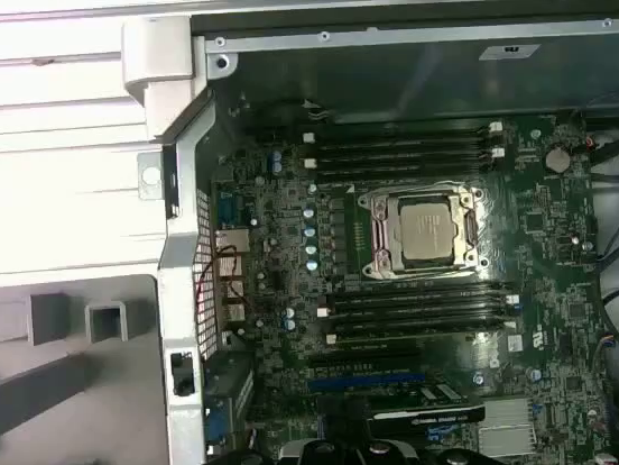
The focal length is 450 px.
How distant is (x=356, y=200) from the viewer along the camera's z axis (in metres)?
0.361

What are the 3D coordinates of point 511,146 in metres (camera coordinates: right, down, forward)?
(0.167, -0.071, 0.366)

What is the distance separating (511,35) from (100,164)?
322 mm

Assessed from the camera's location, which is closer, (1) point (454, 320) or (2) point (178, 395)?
(2) point (178, 395)

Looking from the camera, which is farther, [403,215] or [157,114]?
[403,215]

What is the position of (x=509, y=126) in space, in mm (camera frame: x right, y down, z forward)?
(166, -88, 367)

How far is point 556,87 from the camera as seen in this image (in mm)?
309

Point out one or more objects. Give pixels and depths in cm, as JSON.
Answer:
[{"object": "grey tray", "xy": [117, 424], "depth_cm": 35.6}, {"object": "CPU socket", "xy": [424, 231], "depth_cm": 35.2}]

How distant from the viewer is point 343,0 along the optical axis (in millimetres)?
392

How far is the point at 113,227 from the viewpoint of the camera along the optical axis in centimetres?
37.5

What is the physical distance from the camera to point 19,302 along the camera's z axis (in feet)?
1.189

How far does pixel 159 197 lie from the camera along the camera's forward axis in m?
0.223

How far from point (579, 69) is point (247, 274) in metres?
0.265

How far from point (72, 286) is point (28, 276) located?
0.040 metres

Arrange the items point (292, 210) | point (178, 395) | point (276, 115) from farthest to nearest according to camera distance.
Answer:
1. point (292, 210)
2. point (276, 115)
3. point (178, 395)

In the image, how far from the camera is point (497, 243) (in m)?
0.359

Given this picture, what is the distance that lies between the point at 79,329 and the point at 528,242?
376 mm

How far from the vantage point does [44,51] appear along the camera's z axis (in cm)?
38.6
